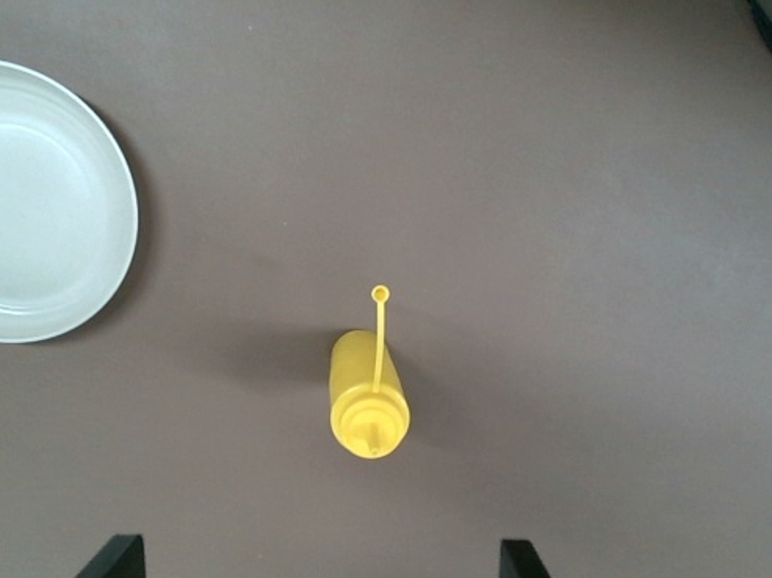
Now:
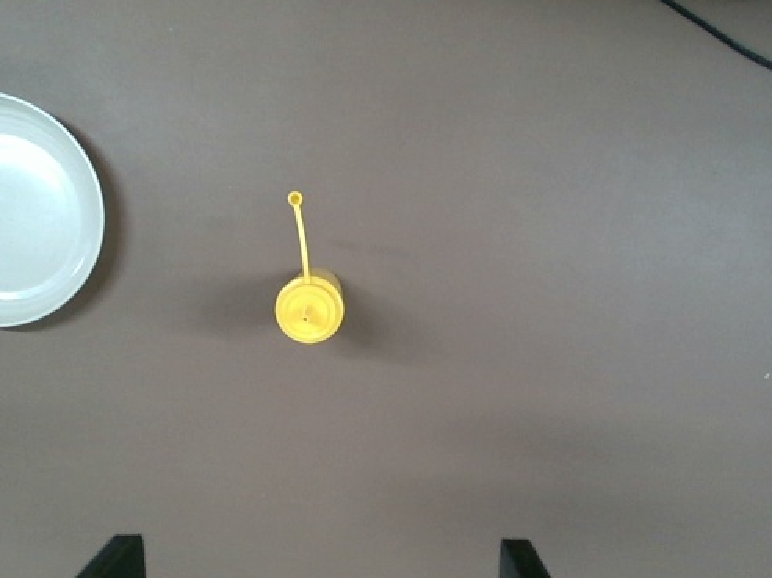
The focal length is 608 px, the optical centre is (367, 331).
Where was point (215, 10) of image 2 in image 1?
[305, 14]
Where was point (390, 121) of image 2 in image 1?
[481, 182]
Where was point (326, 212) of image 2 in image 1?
[389, 270]
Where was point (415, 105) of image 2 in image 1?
[512, 170]
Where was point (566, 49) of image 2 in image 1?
[690, 137]
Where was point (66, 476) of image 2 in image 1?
[48, 505]
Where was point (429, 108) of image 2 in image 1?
[527, 176]
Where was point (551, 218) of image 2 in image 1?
[630, 319]
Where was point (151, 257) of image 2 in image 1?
[181, 287]
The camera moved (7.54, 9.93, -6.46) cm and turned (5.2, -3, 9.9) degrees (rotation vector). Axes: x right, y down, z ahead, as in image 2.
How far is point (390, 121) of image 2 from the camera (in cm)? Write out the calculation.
Match in image 1: (481, 182)
Lens distortion: small
Corrected for the turn = (481, 182) rotated by (-5.2, 3, -9.9) degrees = (489, 218)
Shift in x = 489 − 390 = 99 px
Pixels from centre = 489 − 367 = 122 px
Depth = (focal length × move right − pixels from centre × move ahead) / shift = (608 × 7.54 − 122 × (-6.46)) / 99 = (4584.32 − (-788.12)) / 99 = 5372.44 / 99 = 54.3 cm
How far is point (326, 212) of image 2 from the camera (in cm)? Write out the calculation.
Match in image 1: (389, 270)
Lens distortion: small
Corrected for the turn = (389, 270) rotated by (-5.2, 3, -9.9) degrees = (415, 319)
Shift in y = 319 − 212 = 107 px
Pixels from centre = 319 − 331 = -12 px
Depth = (focal length × move down − pixels from centre × move ahead) / shift = (608 × 9.93 − (-12) × (-6.46)) / 107 = (6037.44 − 77.52) / 107 = 5959.92 / 107 = 55.7 cm
